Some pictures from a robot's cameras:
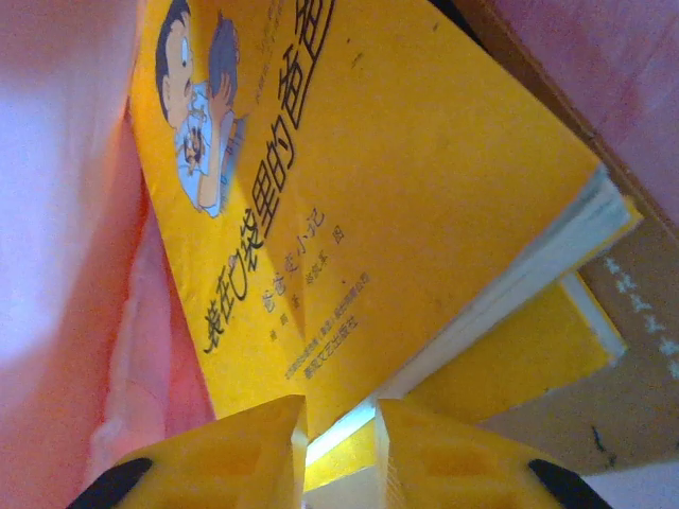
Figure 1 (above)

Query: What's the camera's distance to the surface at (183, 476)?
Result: Somewhere near 6.1 centimetres.
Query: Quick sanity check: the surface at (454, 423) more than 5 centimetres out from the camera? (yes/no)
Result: Yes.
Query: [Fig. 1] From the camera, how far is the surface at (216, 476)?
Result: The surface at (216, 476) sits about 6.1 centimetres away.
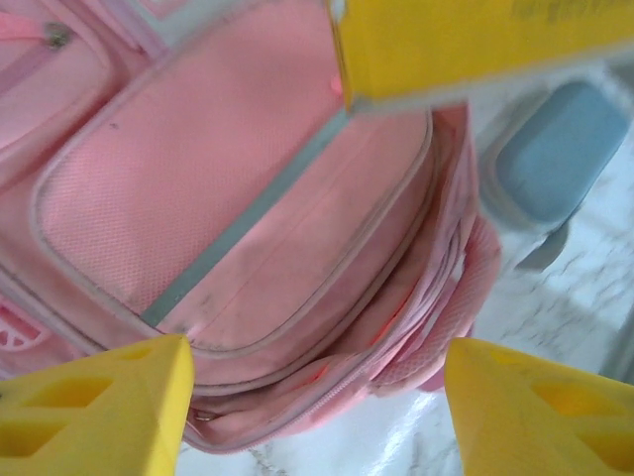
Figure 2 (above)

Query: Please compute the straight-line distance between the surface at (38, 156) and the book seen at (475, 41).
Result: About 20.2 centimetres.
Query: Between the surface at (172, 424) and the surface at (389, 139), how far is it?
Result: About 19.3 centimetres apart.
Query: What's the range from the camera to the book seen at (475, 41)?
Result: That's 11.8 centimetres.
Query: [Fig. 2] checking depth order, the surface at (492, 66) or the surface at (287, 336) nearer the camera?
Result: The surface at (492, 66), by the look of it.
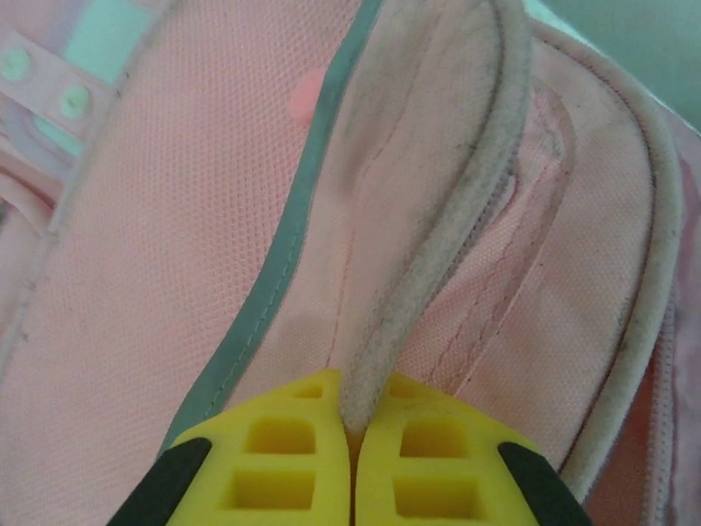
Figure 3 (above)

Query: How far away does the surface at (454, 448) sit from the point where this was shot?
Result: 6.8 centimetres or so.
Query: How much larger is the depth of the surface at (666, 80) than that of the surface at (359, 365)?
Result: It's 33.0 centimetres deeper.
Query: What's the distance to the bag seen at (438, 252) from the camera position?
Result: Depth: 6.9 centimetres.
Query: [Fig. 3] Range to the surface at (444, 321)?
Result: Its depth is about 10.3 centimetres.
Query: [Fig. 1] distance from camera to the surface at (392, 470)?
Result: Roughly 6.6 centimetres from the viewpoint.
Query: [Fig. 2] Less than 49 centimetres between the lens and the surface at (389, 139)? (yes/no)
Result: Yes.
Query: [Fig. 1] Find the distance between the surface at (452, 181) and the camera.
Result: 7.2 centimetres, roughly.
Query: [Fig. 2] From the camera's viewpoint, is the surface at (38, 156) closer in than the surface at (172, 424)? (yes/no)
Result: No.
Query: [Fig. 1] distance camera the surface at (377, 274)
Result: I'd say 8.8 centimetres.
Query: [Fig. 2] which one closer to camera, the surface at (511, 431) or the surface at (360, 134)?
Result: Looks like the surface at (511, 431).
